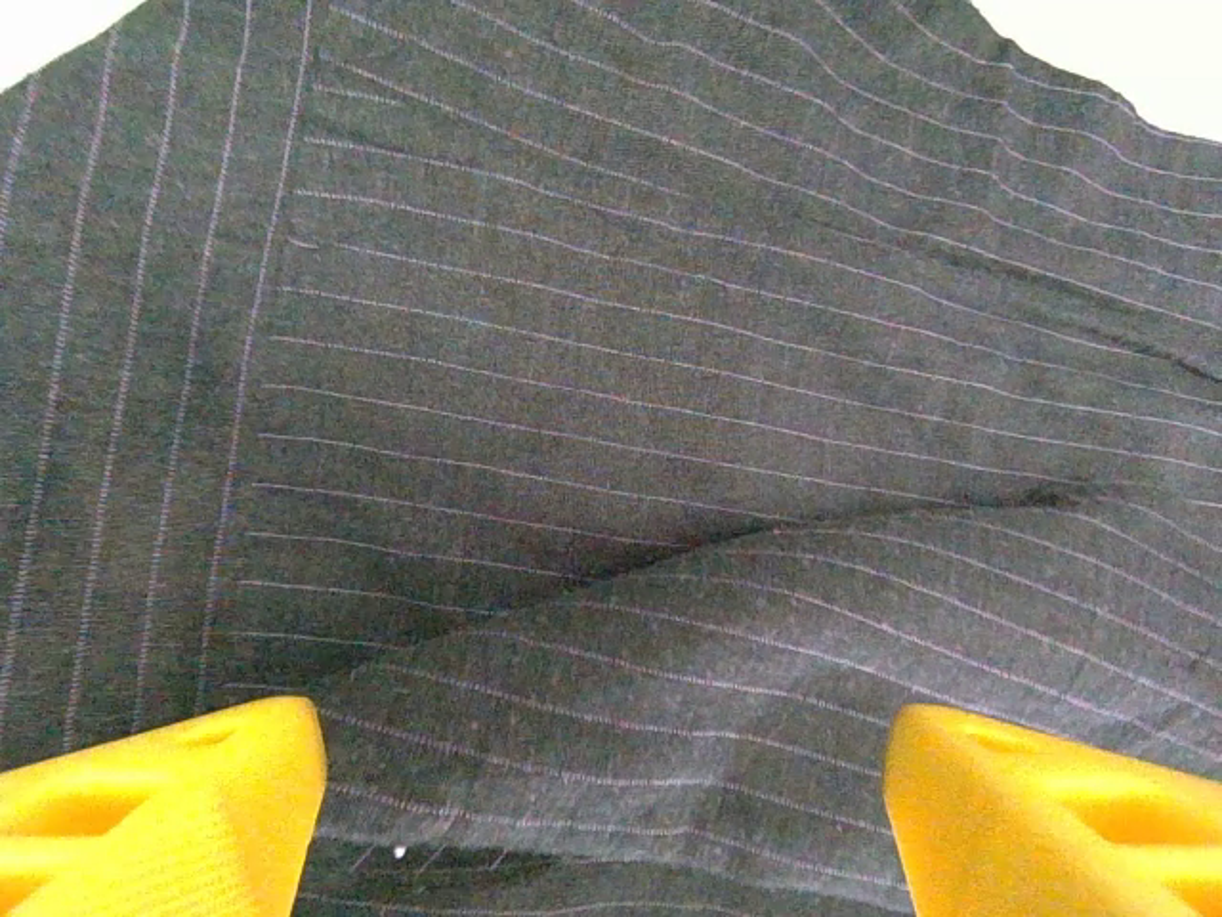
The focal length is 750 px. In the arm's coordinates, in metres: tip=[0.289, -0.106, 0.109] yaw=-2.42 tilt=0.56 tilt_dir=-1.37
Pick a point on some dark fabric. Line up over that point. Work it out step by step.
Dark fabric: at (625, 396)
Going straight down, the gripper lands at: (505, 633)
Error right in the image ≈ 0.035 m
Error up in the image ≈ 0.055 m
Image right, in the arm's axes = (cos(yaw), sin(yaw)) = (cos(-2.42), sin(-2.42)) = (-0.751, -0.661)
Image up, in the arm's axes = (-sin(yaw), cos(yaw)) = (0.661, -0.751)
Move = error right × image right + error up × image up = 0.035 × (-0.751, -0.661) + 0.055 × (0.661, -0.751) = (0.010, -0.064) m
Target = tip + move = (0.289, -0.106) + (0.010, -0.064) = (0.299, -0.170) m
Length of the move = √(0.010² + (-0.064)²) = 0.065 m
Lined up to begin with (within 0.02 m)? 0.065 ≥ 0.02, so no
